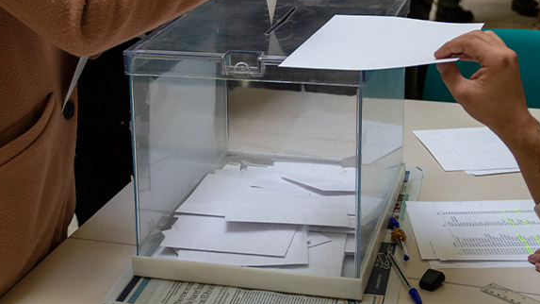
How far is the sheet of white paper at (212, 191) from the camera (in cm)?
117.4
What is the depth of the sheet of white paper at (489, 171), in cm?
138.3
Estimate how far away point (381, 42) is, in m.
1.02
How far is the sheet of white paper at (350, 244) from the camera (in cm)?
103.1
